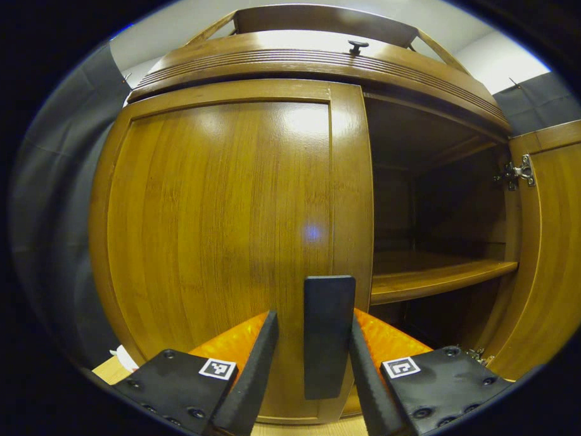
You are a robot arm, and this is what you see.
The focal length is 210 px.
Q1. Can you tell if the wooden shelf seen at (443, 277) is more than 40 cm away from the camera?
A1. nope

Q2. Tell me the distance between the surface at (266, 240) and the wooden shelf seen at (443, 277). A rough figure will do.
A2. 20 cm

Q3. hey which is further back, the surface at (274, 365) or the surface at (378, 240)
A3. the surface at (378, 240)

Q4. Depth estimate for the surface at (180, 93), please. A rough figure will do.
A4. 14 cm

Q5. Report the depth value at the surface at (353, 271). A rough figure will do.
A5. 14 cm

Q6. how far away is the surface at (196, 203) from the camera in this shot
A rough figure will do.
A6. 14 cm

Q7. How far is the surface at (197, 86) from me, looking through this camera? A rough figure will do.
A7. 15 cm

